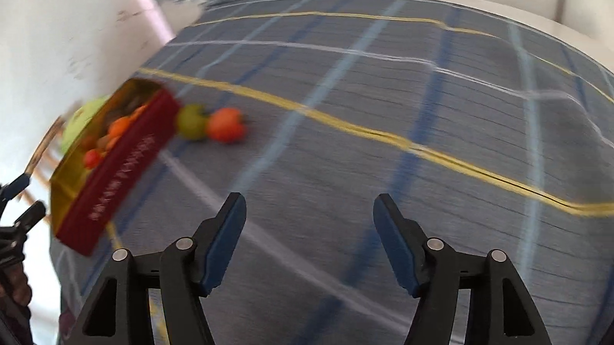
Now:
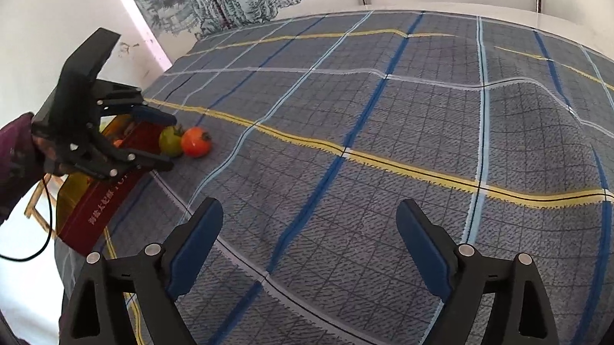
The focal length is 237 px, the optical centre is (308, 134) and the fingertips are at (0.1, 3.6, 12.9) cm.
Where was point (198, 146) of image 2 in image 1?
[231, 131]
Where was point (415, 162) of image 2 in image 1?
[483, 164]
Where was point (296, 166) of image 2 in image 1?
[365, 162]
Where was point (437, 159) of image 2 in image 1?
[501, 163]
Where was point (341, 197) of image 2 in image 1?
[420, 198]
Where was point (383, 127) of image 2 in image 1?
[447, 124]
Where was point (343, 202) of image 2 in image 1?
[423, 204]
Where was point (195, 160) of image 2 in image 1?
[226, 146]
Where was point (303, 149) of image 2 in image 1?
[369, 142]
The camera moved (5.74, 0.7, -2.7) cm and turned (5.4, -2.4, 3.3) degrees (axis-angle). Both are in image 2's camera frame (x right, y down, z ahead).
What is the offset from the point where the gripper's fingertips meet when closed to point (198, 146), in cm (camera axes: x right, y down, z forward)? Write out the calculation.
Same point in image 1: (231, 131)
Lens distortion: too large to triangulate
Estimated depth ≈ 22.6 cm
Right of the camera ≈ -11.4 cm
Down from the camera ≈ 1.3 cm
Offset = (right, down, depth) - fingertips = (-11.4, 1.3, 22.6) - (0.1, 3.6, 12.9) = (-11.5, -2.3, 9.7) cm
If I closed now, would that point be between the fingertips? no
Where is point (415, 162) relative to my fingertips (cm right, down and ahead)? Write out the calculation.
Same point in image 1: (483, 164)
Lens distortion: too large to triangulate
Estimated depth ≈ 15.4 cm
Right of the camera ≈ 7.6 cm
Down from the camera ≈ 2.0 cm
Offset = (right, down, depth) - fingertips = (7.6, 2.0, 15.4) - (0.1, 3.6, 12.9) = (7.5, -1.6, 2.5) cm
If I closed now, would that point be between the fingertips? no
